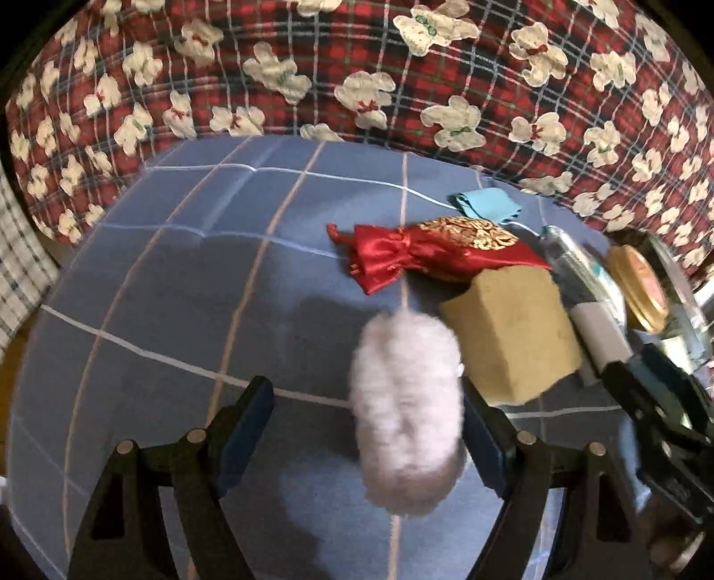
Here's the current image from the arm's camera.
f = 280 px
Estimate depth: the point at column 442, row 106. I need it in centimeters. 21.3 centimeters, roughly.
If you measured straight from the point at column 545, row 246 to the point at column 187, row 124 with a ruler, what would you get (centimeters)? Just about 42.7 centimeters.
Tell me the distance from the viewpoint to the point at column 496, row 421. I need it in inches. The point at column 496, row 421 sits about 3.1 inches away.
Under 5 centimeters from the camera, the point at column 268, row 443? No
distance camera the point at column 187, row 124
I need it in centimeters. Approximately 24.4 centimeters.
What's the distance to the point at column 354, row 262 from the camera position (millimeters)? It's roughly 155 millimeters from the lens.
